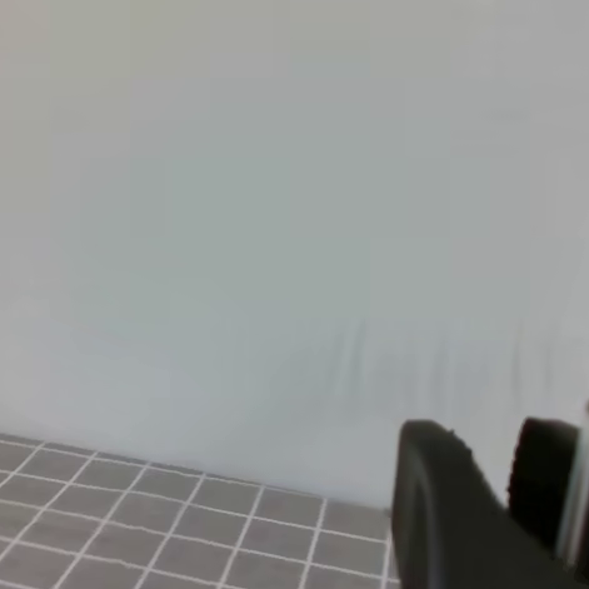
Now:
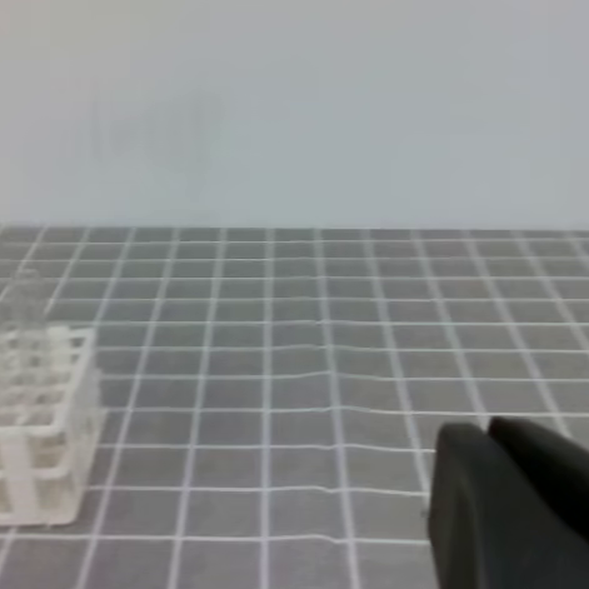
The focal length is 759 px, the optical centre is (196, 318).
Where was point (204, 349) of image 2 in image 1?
out of view
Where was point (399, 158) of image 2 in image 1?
out of view
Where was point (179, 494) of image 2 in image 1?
out of view
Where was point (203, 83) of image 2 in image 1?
[544, 336]
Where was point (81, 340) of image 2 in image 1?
out of view
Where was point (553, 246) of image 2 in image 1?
out of view
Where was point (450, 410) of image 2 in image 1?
out of view
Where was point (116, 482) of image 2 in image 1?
out of view
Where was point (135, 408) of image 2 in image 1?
out of view
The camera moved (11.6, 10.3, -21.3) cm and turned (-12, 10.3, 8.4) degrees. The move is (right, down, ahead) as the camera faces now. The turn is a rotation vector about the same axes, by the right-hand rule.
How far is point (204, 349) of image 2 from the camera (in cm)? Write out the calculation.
Same point in image 1: out of view, so can't triangulate
Depth by eye ≈ 58.7 cm
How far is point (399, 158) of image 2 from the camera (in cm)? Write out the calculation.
Same point in image 1: out of view, so can't triangulate
Depth by eye ≈ 73.6 cm
